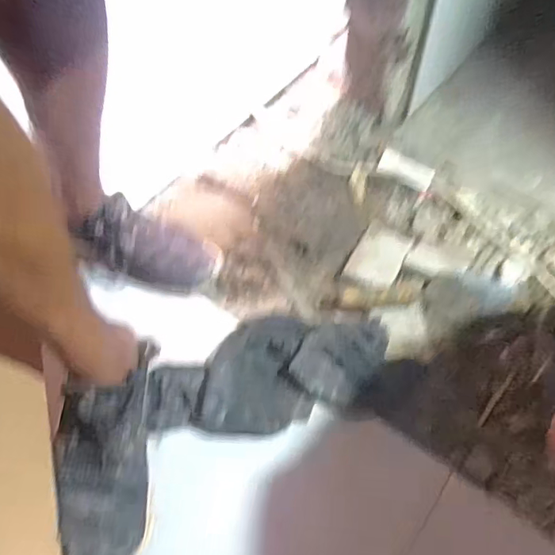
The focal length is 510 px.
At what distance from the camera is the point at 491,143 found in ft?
3.131

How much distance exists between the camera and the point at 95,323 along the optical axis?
1.795 feet

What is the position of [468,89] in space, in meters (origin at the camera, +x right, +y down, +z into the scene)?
(0.386, -0.380, 1.032)

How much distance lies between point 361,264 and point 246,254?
0.586 feet

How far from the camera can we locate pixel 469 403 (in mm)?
678

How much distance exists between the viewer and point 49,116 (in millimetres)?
594

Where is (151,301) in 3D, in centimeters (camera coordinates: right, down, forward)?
(-17.8, 3.4, 72.1)

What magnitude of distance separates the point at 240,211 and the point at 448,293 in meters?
0.353

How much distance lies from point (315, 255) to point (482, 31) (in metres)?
0.607

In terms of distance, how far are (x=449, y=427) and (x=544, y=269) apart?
31.2cm

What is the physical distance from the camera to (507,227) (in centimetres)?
85.4

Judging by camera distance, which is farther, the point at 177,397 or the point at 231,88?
the point at 231,88

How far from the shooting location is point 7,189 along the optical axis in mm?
434

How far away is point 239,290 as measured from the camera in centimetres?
76.9

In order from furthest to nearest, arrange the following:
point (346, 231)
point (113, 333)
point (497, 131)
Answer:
1. point (497, 131)
2. point (346, 231)
3. point (113, 333)

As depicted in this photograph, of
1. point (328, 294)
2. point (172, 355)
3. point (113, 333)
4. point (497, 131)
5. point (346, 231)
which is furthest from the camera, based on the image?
point (497, 131)

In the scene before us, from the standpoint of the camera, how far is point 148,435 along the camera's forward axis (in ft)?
1.967

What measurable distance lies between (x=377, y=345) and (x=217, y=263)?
0.251m

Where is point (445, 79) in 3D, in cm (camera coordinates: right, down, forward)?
(34.2, -40.2, 103.9)

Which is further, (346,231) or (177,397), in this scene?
(346,231)

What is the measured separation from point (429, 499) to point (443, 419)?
120 millimetres

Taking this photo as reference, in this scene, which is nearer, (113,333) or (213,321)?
(113,333)

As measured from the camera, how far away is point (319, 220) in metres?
0.842
